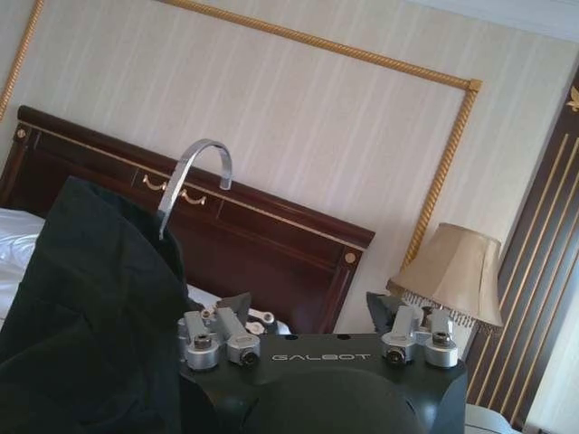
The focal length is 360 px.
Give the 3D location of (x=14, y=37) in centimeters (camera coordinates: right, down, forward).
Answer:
(-156.7, -104.1, 199.5)

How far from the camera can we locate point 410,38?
1.668 metres

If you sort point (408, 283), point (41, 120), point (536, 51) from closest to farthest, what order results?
point (408, 283) → point (536, 51) → point (41, 120)

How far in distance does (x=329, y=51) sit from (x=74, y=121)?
4.607 feet

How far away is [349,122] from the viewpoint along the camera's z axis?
1698mm

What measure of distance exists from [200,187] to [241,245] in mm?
346

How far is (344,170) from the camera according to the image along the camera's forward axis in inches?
66.60

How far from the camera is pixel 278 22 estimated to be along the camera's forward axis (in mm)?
1770

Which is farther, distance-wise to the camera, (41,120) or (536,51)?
(41,120)

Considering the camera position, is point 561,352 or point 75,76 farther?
point 75,76

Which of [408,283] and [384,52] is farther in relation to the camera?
[384,52]

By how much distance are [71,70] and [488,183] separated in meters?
2.218

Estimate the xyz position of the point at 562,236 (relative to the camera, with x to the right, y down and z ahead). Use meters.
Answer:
(1.160, 0.063, 1.516)

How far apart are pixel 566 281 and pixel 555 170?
1.585 feet

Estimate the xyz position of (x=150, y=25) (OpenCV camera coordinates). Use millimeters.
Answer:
(-748, -1041, 1873)

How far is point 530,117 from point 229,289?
158.3 centimetres

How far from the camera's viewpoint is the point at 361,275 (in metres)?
1.653

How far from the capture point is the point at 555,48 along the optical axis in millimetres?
1570

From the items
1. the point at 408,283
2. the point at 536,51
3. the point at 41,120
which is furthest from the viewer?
the point at 41,120

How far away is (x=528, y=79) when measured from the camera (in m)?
1.581

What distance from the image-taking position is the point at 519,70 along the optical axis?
1.588 metres

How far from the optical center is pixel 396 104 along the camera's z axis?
1.669m

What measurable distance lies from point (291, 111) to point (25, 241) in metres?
1.298
